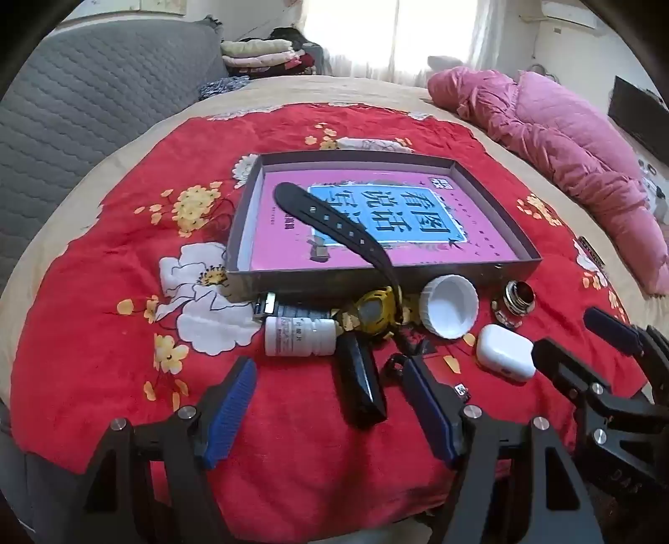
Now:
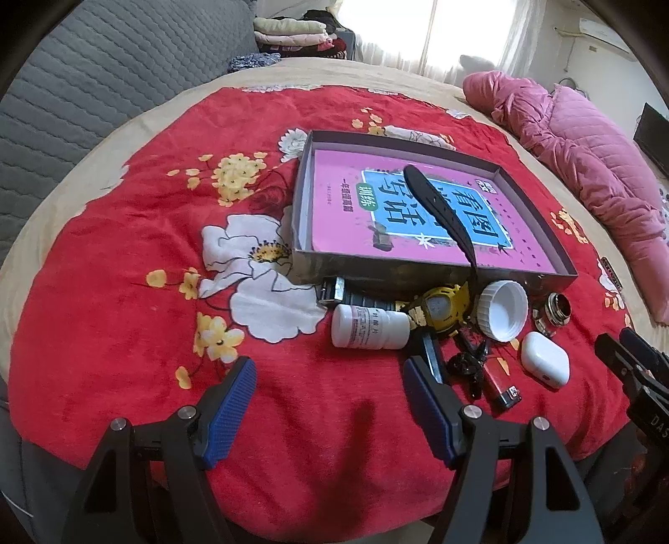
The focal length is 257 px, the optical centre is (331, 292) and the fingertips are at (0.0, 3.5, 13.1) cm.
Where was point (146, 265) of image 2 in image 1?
[117, 296]
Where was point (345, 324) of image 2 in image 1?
[269, 335]
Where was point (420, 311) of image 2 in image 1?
[347, 317]
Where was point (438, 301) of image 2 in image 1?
[371, 304]
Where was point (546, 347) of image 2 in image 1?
[504, 339]
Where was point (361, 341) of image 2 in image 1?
[287, 349]
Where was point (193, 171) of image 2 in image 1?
[156, 207]
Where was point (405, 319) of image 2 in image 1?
[331, 325]
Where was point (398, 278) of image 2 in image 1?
[332, 287]
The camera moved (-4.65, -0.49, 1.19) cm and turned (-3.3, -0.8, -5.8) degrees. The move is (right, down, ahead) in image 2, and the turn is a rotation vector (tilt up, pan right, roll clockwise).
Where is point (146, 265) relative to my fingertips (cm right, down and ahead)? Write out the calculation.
In image 1: (117, 296)
Lens distortion: too large to triangulate
Depth: about 16.9 cm
Right of the camera: about -15.0 cm
Down from the camera: about -2.2 cm
Offset = (right, down, depth) - fingertips = (-15.0, -2.2, 16.9) - (0.0, 3.5, 13.1) = (-15.0, -5.7, 3.8) cm
Would closing now pinch that exact spot? no
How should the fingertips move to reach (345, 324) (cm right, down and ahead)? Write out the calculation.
In image 1: (269, 335)
Lens distortion: small
Without the rotation = (269, 335) rotated by (3.3, 0.8, 5.8) degrees = (270, 314)
Disparity in x = 270 - 345 = -75 px
Pixels from centre = 270 - 331 = -61 px
Depth = (focal length * move right - pixels from centre * move ahead) / disparity = (257 * (-4.65) - (-61) * 1.19) / (-75) = (-1195.05 - (-72.59)) / (-75) = -1122.46 / (-75) = 15.0 cm
Right of the camera = (x - centre x) * depth / focal length = (345 - 331) * 15.0 / 257 = 0.8 cm
Down from the camera = (y - centre y) * depth / focal length = (324 - 292) * 15.0 / 257 = 1.9 cm
Offset = (right, down, depth) - fingertips = (0.8, 1.9, 15.0) - (0.0, 3.5, 13.1) = (0.8, -1.6, 1.9) cm
Would closing now pinch that exact spot? no
